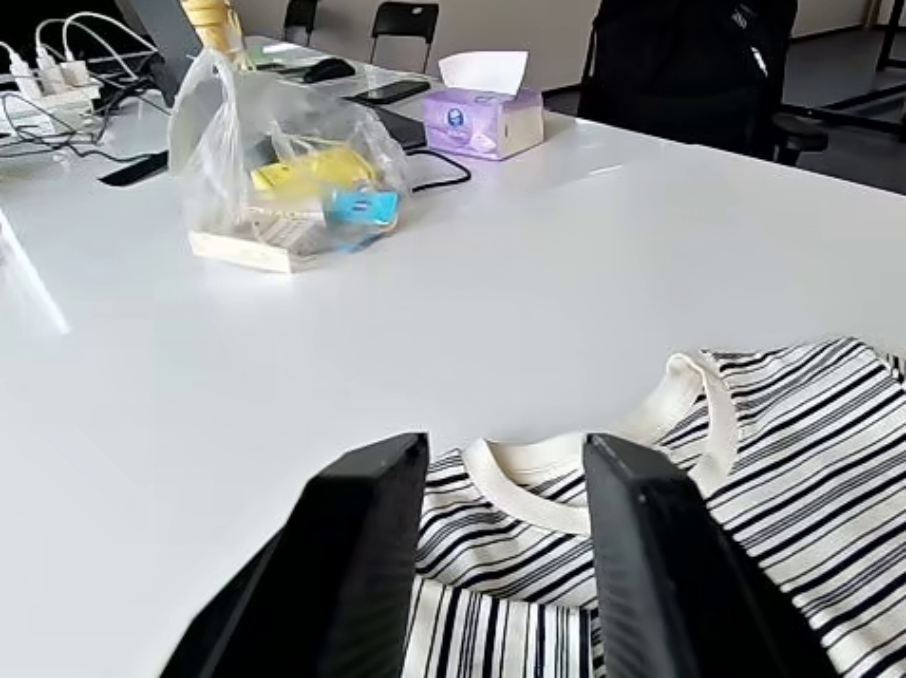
I need the actual distance from the tissue box at pixel 470,122 to the plastic bag at pixel 280,164, not the on-screen one. Round it. Answer in a sentence.
Answer: The plastic bag at pixel 280,164 lies at a distance from the tissue box at pixel 470,122 of about 29cm.
How long is the tissue box? Round it. Answer in a sentence.
Answer: The length of the tissue box is about 14cm.
